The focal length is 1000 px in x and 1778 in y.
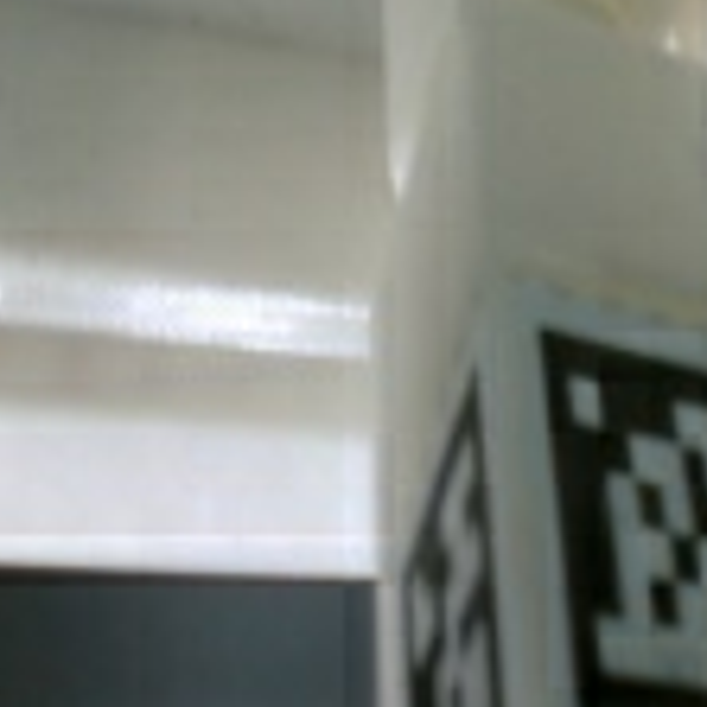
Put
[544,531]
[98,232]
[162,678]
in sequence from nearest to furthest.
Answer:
[544,531] → [98,232] → [162,678]

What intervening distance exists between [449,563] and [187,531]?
0.070 metres

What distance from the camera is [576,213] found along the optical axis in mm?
89

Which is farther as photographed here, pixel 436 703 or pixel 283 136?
pixel 283 136

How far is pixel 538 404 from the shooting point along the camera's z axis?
8.0 centimetres

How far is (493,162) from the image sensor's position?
88mm

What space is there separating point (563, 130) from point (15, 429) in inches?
3.07

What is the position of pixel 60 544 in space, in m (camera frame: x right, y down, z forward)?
(-0.040, 0.015, 0.146)

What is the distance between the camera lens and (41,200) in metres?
0.132

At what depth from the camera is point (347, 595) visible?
0.687 ft

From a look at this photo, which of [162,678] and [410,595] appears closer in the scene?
[410,595]

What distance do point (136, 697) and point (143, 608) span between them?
0.021 m

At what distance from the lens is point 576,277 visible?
86 mm

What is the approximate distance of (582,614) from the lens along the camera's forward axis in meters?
0.075

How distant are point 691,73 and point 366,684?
0.465ft

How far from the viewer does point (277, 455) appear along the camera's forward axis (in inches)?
5.49

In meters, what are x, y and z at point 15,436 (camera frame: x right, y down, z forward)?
(-0.042, 0.006, 0.137)

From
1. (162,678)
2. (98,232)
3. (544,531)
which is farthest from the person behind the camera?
(162,678)

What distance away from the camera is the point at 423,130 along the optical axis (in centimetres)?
10.1

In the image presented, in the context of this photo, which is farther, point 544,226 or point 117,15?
point 117,15

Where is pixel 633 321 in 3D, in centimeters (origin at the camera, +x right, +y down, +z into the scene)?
(2.5, -0.2, 8.6)

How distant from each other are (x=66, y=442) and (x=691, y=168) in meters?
0.083
